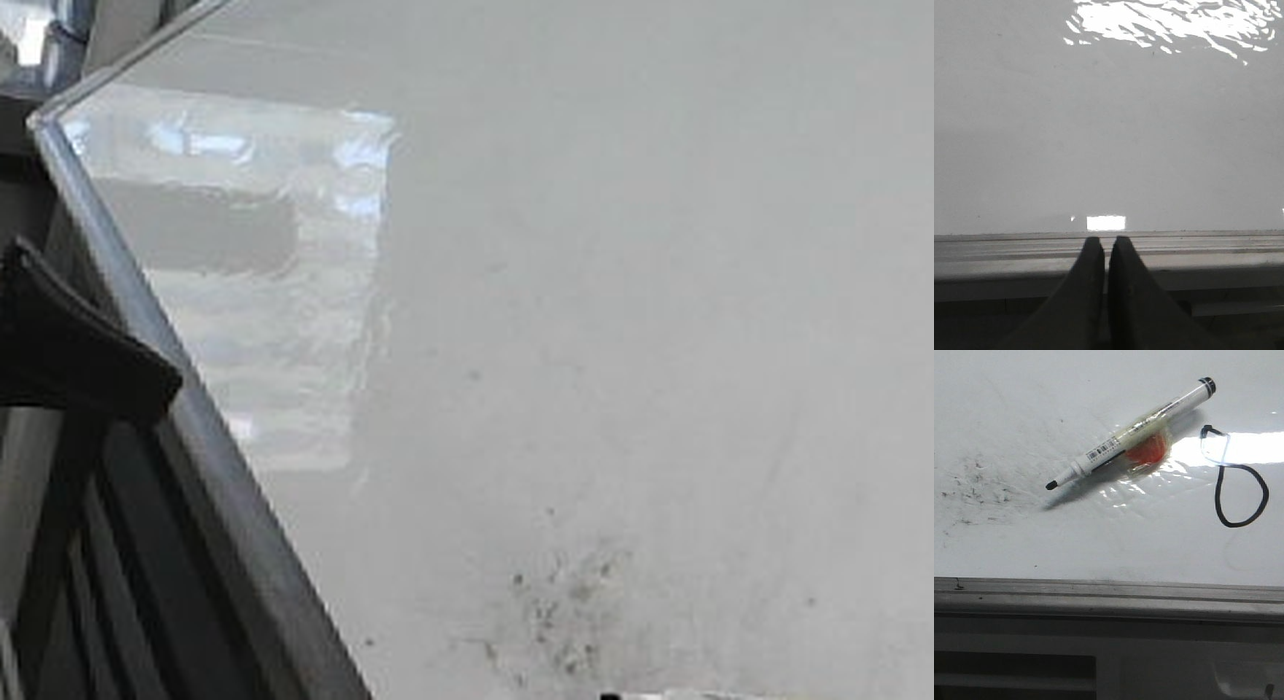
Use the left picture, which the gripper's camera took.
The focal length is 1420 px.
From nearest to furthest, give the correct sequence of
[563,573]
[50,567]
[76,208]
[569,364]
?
[563,573] < [569,364] < [76,208] < [50,567]

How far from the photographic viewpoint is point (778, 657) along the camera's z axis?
381 millimetres

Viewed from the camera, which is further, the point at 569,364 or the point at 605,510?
the point at 569,364

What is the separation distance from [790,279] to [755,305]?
15 millimetres

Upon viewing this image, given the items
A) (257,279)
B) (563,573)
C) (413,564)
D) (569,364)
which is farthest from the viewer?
(257,279)

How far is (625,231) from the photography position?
557mm

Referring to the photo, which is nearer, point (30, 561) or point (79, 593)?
point (79, 593)

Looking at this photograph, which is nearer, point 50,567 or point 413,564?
point 413,564

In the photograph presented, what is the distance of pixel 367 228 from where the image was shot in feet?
2.163

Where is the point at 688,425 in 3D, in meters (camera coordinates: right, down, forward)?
(0.073, 0.025, 0.462)

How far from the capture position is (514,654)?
42.7 cm

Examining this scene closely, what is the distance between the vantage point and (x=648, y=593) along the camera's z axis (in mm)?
420

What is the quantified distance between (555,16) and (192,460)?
287 millimetres

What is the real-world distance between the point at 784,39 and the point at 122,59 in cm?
51.9

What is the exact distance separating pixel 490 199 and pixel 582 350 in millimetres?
128

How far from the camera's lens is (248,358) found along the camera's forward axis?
0.628 meters

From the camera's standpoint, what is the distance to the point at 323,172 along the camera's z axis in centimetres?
71.6

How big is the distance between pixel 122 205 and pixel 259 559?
0.346 m

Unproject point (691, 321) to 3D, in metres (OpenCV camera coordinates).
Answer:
(0.079, -0.010, 0.498)

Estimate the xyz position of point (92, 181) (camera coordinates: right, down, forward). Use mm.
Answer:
(-212, -94, 843)

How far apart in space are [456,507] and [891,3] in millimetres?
267

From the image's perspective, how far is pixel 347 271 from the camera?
64.1 cm

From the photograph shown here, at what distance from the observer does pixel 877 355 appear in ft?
1.444
